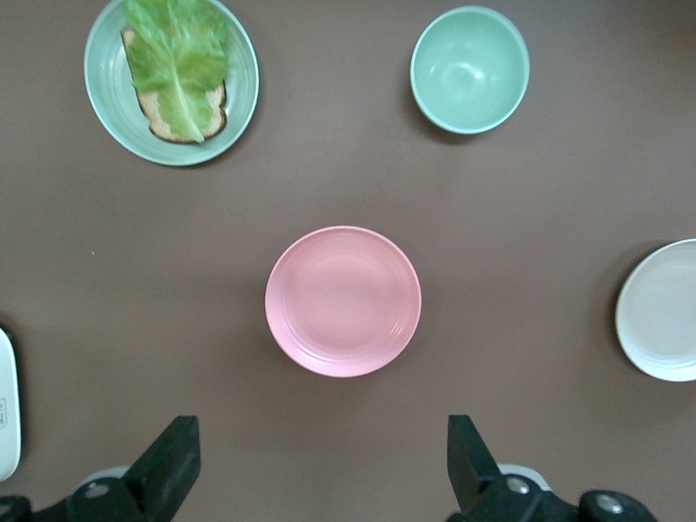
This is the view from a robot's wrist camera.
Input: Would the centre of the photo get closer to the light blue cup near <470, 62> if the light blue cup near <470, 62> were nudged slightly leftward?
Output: yes
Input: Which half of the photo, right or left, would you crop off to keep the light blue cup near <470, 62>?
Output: left
